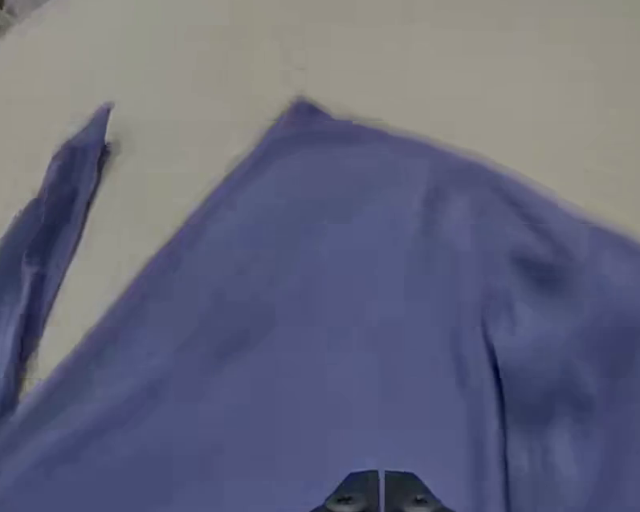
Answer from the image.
Of the point at (29, 113) and the point at (205, 417), which has the smaller depth? Format: JSON Answer: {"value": "point at (205, 417)"}
farther from camera: the point at (137, 420) than the point at (10, 361)? Format: JSON Answer: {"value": false}
Quick one: depth of the point at (275, 461) (cm)? Roughly is fine. Format: JSON Answer: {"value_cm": 21}
Quick one: the point at (480, 111) or the point at (245, 75), which is farther out from the camera? Format: JSON Answer: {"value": "point at (245, 75)"}
What distance separates the point at (10, 361) from the point at (480, 111) (cm)? Roughly is fine. Format: JSON Answer: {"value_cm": 41}
